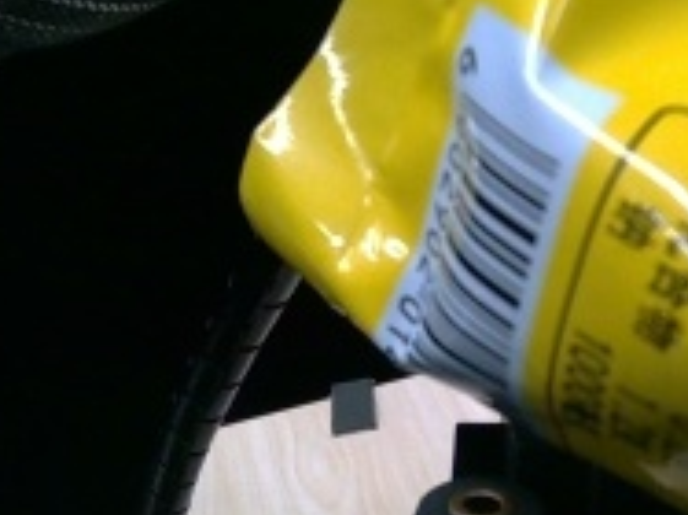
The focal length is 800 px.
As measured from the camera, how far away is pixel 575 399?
60 millimetres

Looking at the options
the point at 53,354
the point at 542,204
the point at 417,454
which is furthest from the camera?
the point at 53,354

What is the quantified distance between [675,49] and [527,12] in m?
0.011

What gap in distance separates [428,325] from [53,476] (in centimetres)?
108.3

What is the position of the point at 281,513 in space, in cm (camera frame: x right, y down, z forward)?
(-2.5, 10.7, 33.7)

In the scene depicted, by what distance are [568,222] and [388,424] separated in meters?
0.335

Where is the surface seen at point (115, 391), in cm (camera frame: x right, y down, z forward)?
(-26.4, 16.1, 99.8)

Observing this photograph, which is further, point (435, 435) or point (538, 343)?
point (435, 435)

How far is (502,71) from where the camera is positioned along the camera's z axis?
2.39 inches

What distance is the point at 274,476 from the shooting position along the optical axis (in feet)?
1.189

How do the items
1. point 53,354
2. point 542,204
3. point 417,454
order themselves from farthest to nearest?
1. point 53,354
2. point 417,454
3. point 542,204

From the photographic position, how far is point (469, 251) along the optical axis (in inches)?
2.53

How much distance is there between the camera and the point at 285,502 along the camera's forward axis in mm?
343

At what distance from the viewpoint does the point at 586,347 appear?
5.8 centimetres

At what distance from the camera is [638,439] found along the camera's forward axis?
0.189 ft

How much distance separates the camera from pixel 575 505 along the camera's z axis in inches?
3.16

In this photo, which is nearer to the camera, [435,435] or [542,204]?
[542,204]

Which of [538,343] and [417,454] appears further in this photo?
[417,454]

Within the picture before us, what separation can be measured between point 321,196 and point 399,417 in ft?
1.039

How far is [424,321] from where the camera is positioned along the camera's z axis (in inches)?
2.79

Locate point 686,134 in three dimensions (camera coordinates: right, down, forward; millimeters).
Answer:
(23, -8, 52)

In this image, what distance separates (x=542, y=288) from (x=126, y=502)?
115.1 centimetres
